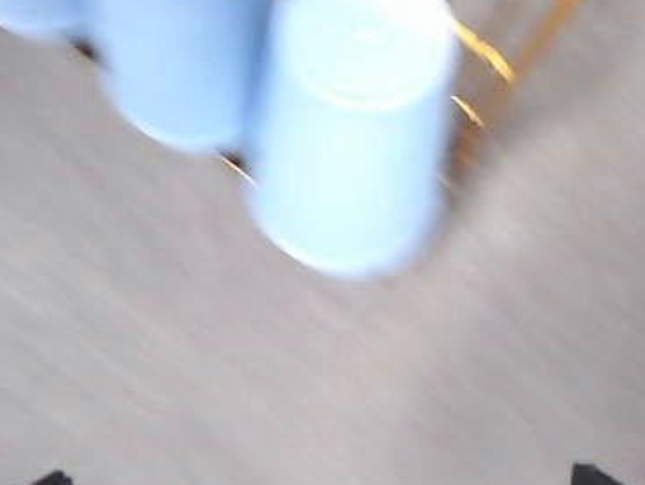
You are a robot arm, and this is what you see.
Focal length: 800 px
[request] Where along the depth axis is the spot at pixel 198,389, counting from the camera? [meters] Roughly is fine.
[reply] 0.37 meters
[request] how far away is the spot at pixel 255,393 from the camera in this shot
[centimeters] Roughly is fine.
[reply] 37 centimeters
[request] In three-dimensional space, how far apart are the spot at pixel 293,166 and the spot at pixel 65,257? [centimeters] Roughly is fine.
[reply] 15 centimeters
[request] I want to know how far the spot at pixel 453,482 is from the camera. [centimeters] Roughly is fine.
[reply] 37 centimeters
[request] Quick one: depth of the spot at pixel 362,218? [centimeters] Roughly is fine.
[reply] 31 centimeters
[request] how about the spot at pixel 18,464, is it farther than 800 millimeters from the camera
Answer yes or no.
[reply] no
